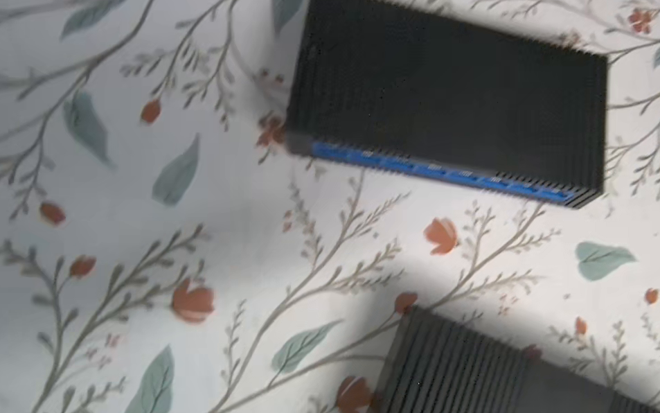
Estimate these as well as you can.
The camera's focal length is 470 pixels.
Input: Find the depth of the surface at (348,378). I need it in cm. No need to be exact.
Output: about 20 cm
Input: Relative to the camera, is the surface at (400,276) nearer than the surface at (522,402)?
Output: no
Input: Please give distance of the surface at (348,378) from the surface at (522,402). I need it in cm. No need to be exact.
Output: about 7 cm
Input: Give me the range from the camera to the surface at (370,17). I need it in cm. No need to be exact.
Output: about 20 cm
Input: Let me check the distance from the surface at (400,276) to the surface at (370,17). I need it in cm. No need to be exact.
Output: about 11 cm
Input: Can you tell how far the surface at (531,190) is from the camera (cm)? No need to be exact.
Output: about 20 cm
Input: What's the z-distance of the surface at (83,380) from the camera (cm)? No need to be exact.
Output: about 20 cm
